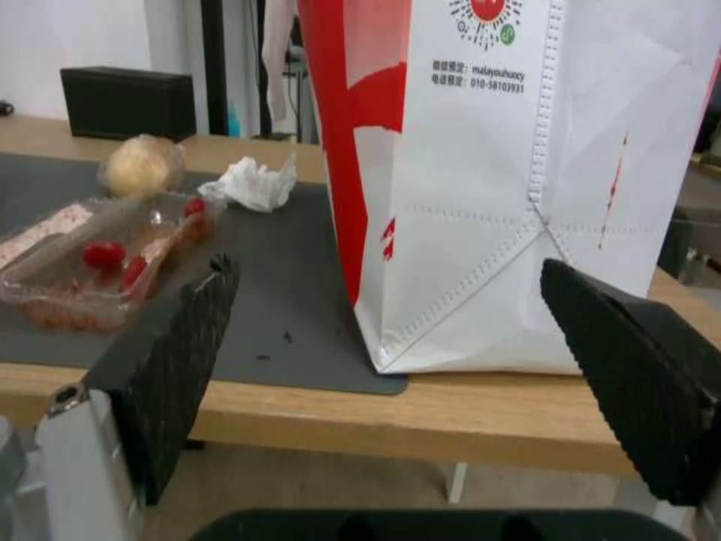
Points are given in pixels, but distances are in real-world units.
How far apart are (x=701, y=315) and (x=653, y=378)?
1.553 ft

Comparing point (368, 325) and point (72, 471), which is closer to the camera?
point (72, 471)

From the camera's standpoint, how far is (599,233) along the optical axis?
0.253 metres

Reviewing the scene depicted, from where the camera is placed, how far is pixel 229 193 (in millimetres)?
496

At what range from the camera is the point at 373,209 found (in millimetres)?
258

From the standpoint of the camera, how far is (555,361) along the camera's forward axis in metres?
0.282

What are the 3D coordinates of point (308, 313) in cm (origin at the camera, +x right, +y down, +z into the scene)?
(-4.8, 2.9, 34.0)

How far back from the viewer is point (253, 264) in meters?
0.397

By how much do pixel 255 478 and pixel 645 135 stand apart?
116.7 centimetres

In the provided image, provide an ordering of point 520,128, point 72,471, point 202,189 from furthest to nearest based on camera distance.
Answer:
point 202,189 > point 520,128 > point 72,471

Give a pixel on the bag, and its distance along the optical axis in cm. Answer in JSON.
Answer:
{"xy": [518, 181], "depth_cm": 24.0}

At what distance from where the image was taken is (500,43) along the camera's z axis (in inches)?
8.53

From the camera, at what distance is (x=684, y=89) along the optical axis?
0.231m

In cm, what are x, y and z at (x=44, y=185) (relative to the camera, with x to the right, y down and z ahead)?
(-43.5, -8.9, 50.1)

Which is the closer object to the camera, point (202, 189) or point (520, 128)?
point (520, 128)

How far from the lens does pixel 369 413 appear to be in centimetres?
25.9

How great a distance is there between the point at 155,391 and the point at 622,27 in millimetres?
270

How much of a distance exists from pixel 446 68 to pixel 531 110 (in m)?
0.057
